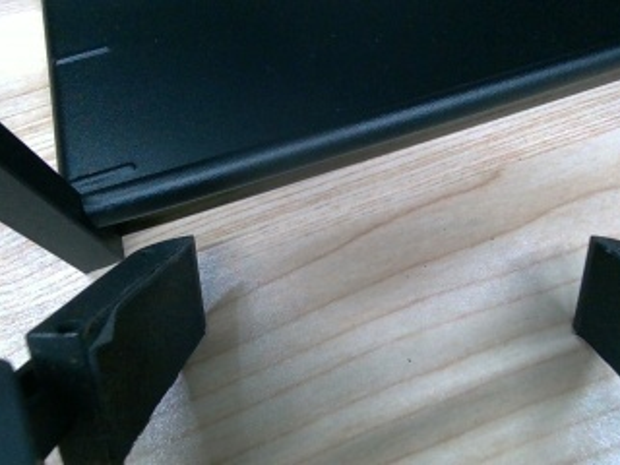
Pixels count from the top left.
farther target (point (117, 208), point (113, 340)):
point (117, 208)
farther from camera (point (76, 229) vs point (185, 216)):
point (185, 216)
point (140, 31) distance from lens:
14.6 cm
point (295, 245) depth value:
11.7 cm
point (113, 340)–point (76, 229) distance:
3.7 cm
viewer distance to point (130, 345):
6.8 cm
